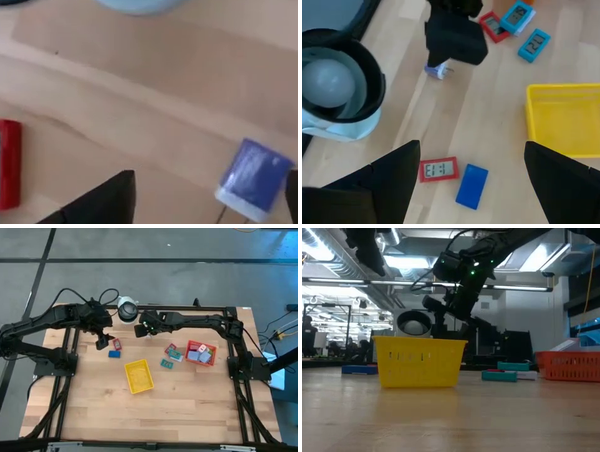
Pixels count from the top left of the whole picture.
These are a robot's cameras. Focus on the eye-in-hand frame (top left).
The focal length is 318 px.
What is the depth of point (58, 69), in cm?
22.9
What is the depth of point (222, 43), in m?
0.196
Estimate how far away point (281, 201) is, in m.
0.177
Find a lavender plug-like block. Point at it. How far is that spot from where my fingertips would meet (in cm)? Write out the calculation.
Where the fingertips would meet: pixel (216, 185), depth ≈ 10.9 cm
Lavender plug-like block: pixel (254, 180), depth ≈ 15.5 cm
Forward = object depth − fingertip depth = 15.5 − 10.9 = 4.6 cm
Right of the fingertips ≈ 2.3 cm
Down from the fingertips ≈ 0.6 cm
Total distance = √(forward² + right² + down²) = √(4.6² + 2.3² + 0.6²) = 5.2 cm
